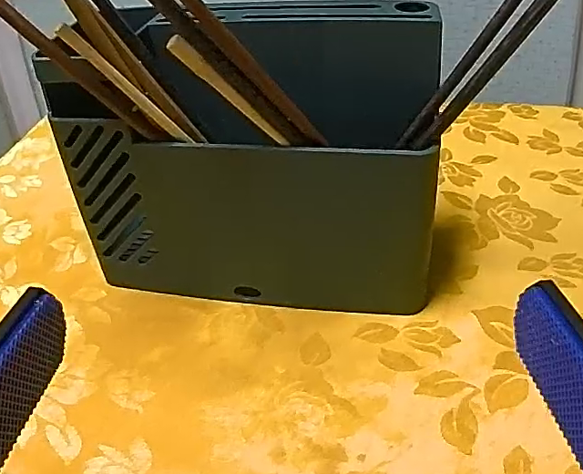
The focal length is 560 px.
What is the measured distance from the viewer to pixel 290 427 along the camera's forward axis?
0.27 m

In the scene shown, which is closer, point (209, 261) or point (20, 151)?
point (209, 261)

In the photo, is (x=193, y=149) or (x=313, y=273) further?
(x=313, y=273)

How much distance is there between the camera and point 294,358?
0.31m

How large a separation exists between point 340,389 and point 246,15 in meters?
0.20

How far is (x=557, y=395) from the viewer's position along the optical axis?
3.65 inches

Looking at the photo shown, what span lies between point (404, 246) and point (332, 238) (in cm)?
3.8

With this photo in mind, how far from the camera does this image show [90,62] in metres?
0.25

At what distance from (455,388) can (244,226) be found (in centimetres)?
14.3

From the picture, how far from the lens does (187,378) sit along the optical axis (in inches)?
11.90

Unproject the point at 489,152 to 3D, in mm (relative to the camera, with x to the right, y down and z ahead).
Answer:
(169, -68, 454)

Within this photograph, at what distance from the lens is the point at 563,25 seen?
86.7 centimetres

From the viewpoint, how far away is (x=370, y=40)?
26.5cm

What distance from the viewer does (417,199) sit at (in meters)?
0.27

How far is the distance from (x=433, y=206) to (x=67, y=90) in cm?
20.0

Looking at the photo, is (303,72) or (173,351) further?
(173,351)

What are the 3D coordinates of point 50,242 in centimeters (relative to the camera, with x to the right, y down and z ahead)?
(-18.3, 1.0, 40.3)
